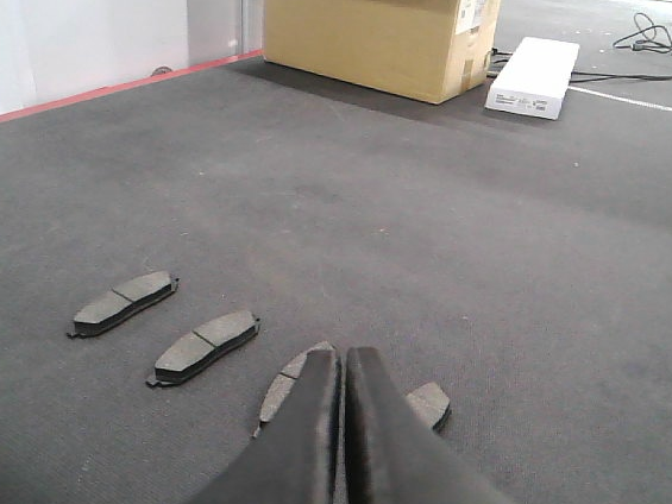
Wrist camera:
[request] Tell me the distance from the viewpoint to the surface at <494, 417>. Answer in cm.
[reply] 47.4 cm
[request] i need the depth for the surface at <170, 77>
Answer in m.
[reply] 1.221 m
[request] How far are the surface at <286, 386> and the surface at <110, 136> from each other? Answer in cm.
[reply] 62.8 cm
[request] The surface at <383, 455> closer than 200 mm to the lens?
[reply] yes
